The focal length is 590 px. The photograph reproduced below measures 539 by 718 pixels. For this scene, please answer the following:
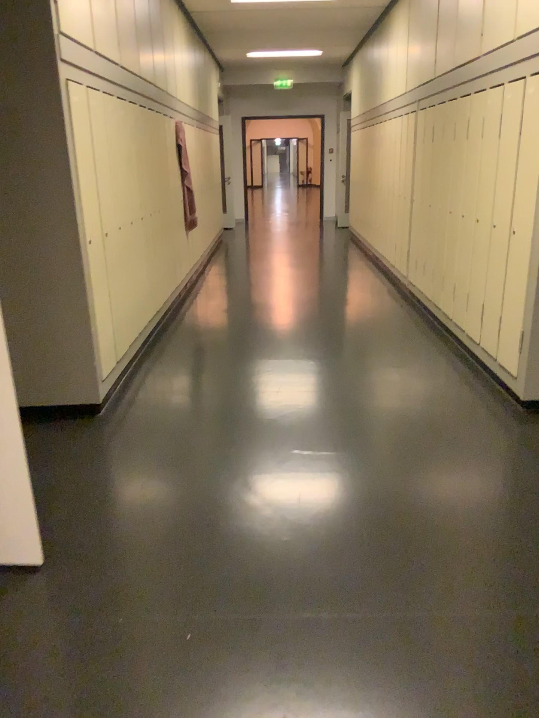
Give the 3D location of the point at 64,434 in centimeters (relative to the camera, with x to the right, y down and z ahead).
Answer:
(-108, 44, 316)

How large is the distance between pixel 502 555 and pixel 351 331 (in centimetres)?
280

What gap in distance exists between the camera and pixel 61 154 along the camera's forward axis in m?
2.95

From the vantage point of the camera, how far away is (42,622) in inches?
73.7

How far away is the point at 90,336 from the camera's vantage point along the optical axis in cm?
327

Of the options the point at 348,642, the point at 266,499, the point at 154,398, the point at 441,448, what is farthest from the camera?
the point at 154,398

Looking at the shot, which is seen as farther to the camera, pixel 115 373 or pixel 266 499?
pixel 115 373

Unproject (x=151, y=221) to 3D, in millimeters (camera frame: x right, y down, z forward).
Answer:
(-929, -1032, 4730)

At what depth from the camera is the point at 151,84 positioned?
459 cm

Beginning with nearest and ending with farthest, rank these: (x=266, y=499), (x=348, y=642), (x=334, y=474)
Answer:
(x=348, y=642), (x=266, y=499), (x=334, y=474)

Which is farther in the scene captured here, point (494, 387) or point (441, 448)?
point (494, 387)

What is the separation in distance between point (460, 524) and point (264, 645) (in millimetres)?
969

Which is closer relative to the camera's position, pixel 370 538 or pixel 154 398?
pixel 370 538

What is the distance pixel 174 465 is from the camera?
2832 millimetres

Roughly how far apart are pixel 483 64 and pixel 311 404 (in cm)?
234

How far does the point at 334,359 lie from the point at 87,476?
2.01 metres

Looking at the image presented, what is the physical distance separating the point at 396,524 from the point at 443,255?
288 centimetres

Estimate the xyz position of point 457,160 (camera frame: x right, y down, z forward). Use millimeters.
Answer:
(1367, -1383, 4293)

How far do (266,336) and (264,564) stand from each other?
107 inches

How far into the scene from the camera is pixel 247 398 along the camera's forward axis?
358 cm

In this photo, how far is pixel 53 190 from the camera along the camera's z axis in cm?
299

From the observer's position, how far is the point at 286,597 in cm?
196

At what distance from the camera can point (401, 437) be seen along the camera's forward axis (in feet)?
10.0
